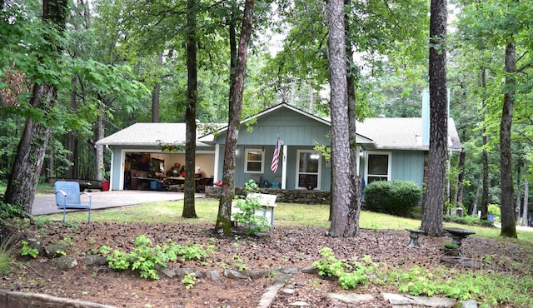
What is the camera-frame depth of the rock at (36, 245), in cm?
511.5
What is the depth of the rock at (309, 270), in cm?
494.9
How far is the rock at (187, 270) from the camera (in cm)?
476.8
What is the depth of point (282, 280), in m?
4.67
